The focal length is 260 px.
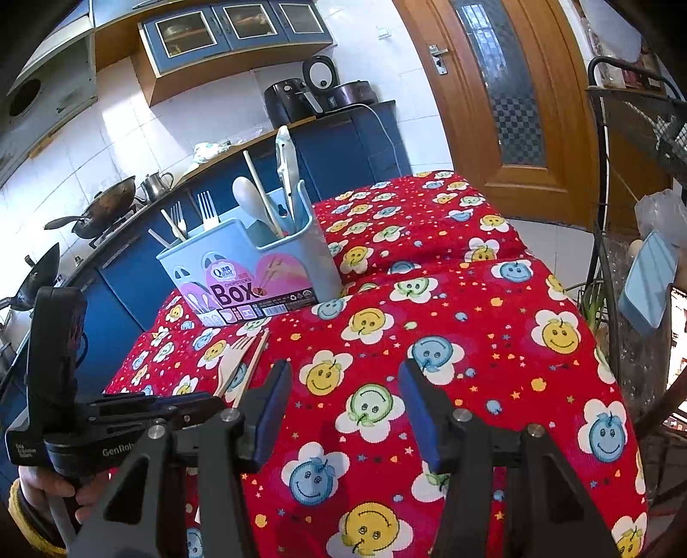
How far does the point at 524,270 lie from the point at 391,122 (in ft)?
4.87

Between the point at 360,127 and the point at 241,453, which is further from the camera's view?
the point at 360,127

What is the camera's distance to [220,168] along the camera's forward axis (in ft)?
2.39

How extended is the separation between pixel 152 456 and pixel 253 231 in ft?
0.78

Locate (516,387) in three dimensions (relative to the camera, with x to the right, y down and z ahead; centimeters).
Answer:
(9.5, 4.9, 11.7)

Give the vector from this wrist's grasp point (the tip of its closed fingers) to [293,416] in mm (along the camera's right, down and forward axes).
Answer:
(-35, 41, 30)

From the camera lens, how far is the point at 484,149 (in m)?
1.08

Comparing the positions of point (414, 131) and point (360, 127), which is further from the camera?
point (414, 131)

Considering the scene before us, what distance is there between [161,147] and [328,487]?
4.738 ft

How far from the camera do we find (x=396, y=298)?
8.36 inches

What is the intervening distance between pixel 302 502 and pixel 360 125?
1402 mm

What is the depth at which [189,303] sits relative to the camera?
28.1 centimetres

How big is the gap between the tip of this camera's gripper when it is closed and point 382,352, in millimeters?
52

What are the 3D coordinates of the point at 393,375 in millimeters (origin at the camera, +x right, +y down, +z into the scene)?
(30, 48, 157)

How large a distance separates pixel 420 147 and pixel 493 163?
454mm

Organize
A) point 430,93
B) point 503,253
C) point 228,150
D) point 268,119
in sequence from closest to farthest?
point 503,253
point 228,150
point 430,93
point 268,119

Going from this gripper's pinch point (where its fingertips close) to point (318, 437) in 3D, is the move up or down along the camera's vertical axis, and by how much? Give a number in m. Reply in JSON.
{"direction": "down", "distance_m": 0.046}

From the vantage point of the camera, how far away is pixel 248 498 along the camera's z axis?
0.382ft

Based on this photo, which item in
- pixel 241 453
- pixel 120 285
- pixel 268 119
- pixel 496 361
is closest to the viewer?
pixel 241 453

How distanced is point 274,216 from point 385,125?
1.35 meters

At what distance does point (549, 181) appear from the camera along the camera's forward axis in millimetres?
946

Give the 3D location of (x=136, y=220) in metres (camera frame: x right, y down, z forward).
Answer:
(-0.617, -0.230, 0.577)

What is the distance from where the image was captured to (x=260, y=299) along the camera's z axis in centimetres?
25.7

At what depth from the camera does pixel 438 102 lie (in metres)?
1.05

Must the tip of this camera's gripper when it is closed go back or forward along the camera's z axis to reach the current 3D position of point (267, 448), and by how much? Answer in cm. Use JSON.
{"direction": "back", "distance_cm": 5.6}

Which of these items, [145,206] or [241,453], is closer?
[241,453]

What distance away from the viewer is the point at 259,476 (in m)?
0.13
